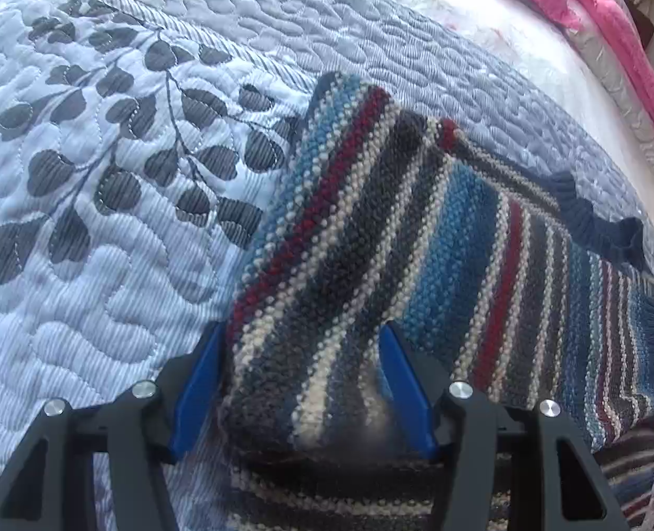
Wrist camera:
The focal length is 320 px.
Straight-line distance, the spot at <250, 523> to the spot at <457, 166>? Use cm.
19.5 centimetres

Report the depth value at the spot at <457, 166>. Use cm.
15.9 centimetres

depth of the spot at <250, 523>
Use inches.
3.6 inches

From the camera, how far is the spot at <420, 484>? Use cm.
11.7 centimetres

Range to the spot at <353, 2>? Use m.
0.206 metres

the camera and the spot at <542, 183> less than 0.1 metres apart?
no

